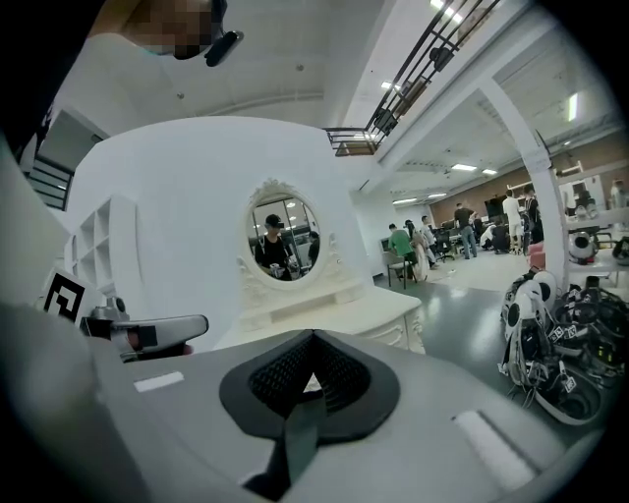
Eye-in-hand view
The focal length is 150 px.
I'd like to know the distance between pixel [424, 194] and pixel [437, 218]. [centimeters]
105.3 centimeters
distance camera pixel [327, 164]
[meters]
0.949 meters
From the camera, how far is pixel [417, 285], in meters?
2.641 meters
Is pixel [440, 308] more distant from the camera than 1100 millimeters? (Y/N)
Y
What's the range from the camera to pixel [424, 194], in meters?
4.174 meters
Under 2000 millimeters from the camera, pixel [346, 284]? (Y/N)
Y
